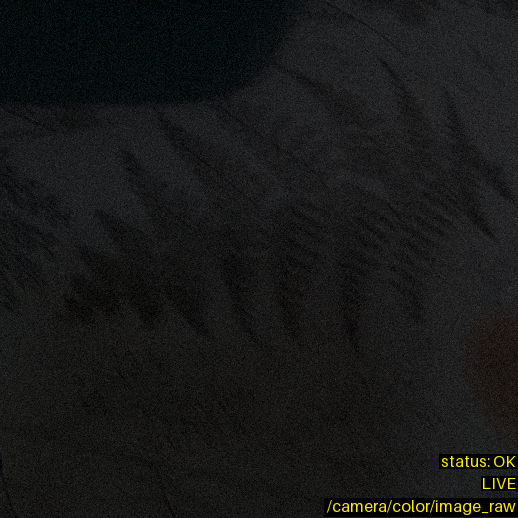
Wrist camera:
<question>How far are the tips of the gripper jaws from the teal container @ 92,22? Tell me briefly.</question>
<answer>approx 0.096 m</answer>
